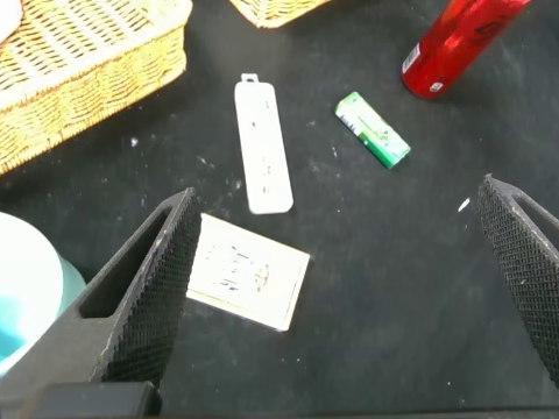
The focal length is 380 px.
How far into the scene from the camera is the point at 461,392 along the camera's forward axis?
12.15 inches

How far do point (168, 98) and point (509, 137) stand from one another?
38.4 centimetres

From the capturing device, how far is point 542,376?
0.332 meters

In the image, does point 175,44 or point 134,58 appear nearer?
point 134,58

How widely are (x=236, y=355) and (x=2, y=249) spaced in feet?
0.521

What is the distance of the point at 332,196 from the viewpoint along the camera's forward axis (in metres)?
0.343

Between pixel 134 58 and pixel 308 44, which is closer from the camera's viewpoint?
pixel 134 58

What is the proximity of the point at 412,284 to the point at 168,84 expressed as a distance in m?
0.283

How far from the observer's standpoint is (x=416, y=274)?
0.337 metres

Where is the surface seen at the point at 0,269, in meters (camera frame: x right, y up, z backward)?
(-0.168, -0.036, -0.239)

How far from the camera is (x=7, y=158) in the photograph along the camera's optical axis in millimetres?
273

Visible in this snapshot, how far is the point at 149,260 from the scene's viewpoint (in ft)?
0.294

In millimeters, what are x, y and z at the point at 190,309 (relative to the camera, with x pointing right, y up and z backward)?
(-64, -73, -281)

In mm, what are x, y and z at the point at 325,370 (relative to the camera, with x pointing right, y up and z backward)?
(36, -124, -288)

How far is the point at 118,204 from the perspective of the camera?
0.967 feet

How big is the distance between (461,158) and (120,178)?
0.339 m

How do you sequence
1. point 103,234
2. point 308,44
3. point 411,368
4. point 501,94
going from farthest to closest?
point 501,94, point 308,44, point 411,368, point 103,234

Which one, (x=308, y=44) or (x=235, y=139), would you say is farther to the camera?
(x=308, y=44)

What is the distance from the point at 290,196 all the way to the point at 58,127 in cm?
18.1

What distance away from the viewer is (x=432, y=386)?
0.304 meters

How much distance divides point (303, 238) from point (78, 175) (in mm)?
181

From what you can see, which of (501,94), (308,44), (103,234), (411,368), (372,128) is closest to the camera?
(103,234)

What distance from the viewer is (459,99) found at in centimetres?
43.0
